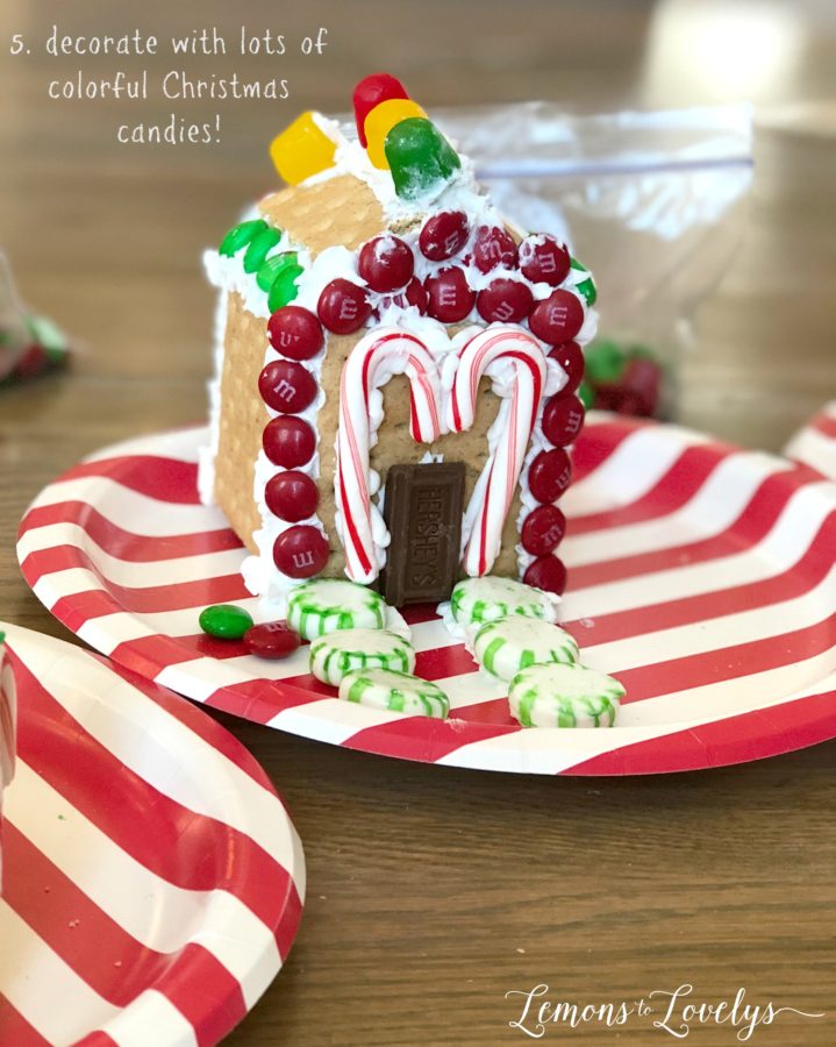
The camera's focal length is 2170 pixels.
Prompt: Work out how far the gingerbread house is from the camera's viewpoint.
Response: The camera sees the gingerbread house at a depth of 51.8 cm.

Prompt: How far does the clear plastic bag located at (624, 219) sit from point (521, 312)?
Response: The direct distance between point (521, 312) and the clear plastic bag located at (624, 219) works out to 20.8 cm.

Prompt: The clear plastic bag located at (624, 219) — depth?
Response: The camera sees the clear plastic bag located at (624, 219) at a depth of 71.9 cm.

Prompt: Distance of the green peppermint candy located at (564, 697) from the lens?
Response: Measured from the camera, the green peppermint candy located at (564, 697) is 47.8 cm away.

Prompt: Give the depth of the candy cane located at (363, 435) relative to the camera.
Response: From the viewpoint of this photo, the candy cane located at (363, 435) is 52.2 cm away.

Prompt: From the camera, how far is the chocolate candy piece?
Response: The camera is separated from the chocolate candy piece by 53.8 cm.

